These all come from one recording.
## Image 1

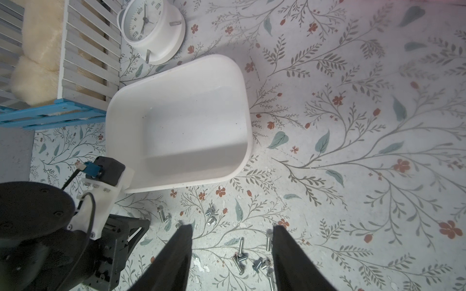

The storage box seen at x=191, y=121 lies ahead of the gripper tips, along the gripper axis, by 22.1 centimetres.
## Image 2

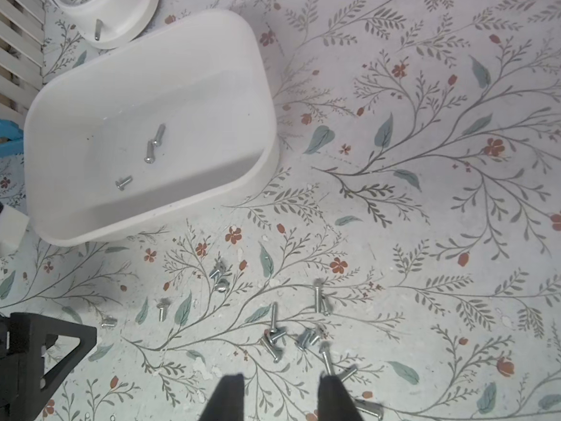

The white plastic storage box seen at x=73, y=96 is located 35.8 centimetres from the end effector's fingertips.
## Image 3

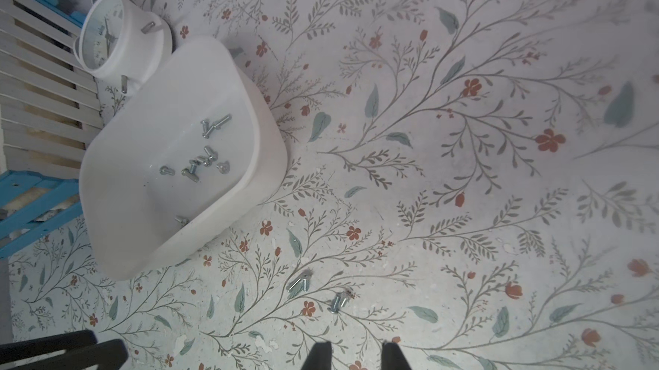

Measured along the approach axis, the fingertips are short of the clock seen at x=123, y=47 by 29.4 centimetres.
